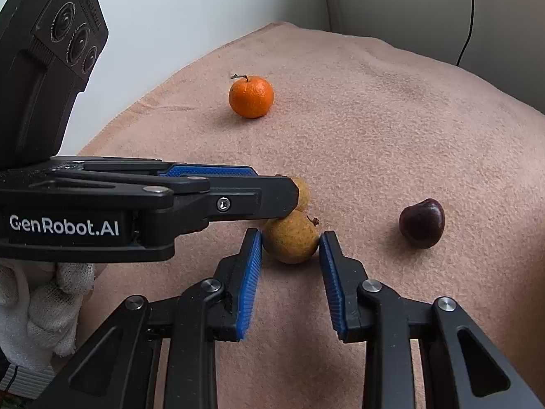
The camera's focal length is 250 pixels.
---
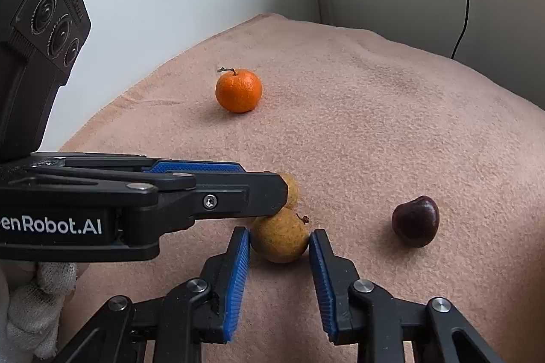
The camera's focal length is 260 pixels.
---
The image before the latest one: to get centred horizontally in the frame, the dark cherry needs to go left.
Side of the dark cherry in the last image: right.
